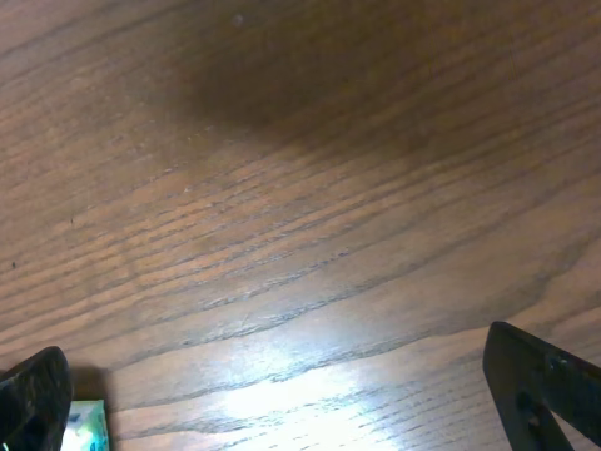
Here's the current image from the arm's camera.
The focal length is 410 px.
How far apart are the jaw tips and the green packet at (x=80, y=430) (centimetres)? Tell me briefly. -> From the end effector fingertips to the green packet at (x=80, y=430) it is 13.1cm.
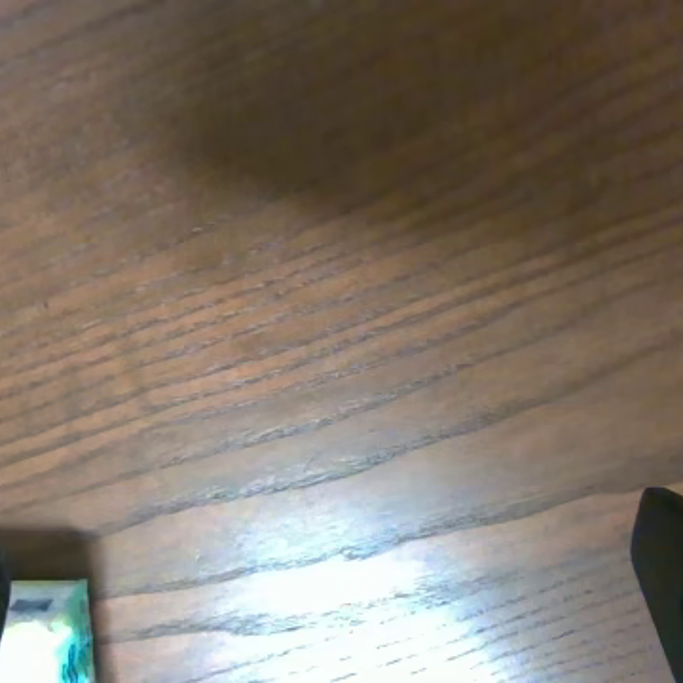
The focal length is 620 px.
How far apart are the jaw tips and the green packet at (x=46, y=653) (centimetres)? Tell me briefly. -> From the end effector fingertips to the green packet at (x=46, y=653) it is 12.2cm.
